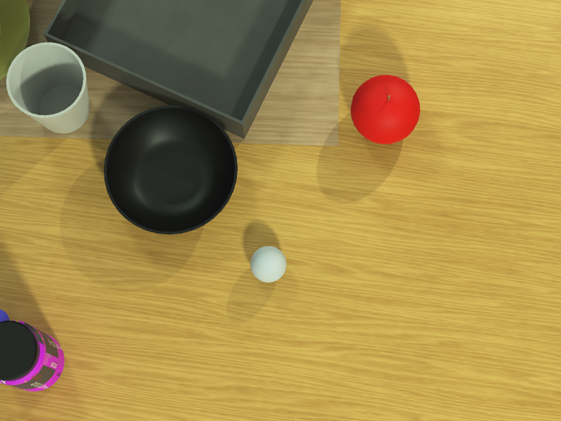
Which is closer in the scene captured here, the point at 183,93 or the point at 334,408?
the point at 334,408

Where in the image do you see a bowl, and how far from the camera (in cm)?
(170, 170), 123.9 cm

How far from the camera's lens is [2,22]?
4.195 feet

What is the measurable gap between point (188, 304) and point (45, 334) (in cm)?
16.2

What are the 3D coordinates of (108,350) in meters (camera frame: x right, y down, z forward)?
(-0.189, 0.153, 1.198)

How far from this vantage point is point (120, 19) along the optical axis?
1282mm

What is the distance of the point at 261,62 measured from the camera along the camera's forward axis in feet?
4.165

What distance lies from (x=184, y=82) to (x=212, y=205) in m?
0.155

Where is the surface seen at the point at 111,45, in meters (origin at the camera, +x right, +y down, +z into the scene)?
(-0.196, -0.192, 1.274)

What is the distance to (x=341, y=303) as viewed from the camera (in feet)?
3.969

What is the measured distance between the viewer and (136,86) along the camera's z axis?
4.104 feet

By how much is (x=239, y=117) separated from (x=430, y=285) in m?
0.289

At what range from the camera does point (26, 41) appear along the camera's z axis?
125.8cm

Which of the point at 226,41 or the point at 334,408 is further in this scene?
the point at 226,41

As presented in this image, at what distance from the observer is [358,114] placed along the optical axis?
1202 mm

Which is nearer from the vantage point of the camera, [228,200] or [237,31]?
[228,200]

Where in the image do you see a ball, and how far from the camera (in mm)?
(268,264), 1180 mm

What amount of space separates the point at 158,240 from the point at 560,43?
51.9 centimetres

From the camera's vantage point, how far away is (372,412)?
3.882 ft
